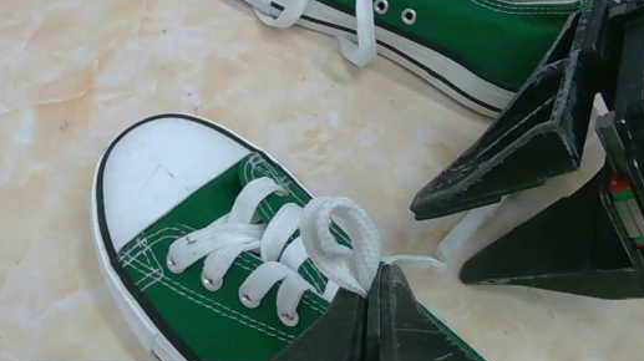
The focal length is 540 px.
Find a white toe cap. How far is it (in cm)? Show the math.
Pixel: (175, 152)
Edge pixels: (101, 205), (210, 125)
Apparent span = √((210 − 101)² + (205 − 125)²) = 135 px
True span ≈ 5.7 cm
Depth = focal length × true span ÷ apparent span = 540 × 5.7 ÷ 135 = 22.8 cm
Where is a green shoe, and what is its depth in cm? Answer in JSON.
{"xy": [222, 243], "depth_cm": 19.8}
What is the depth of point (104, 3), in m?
0.333
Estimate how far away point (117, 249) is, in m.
0.214
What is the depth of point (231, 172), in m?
0.228
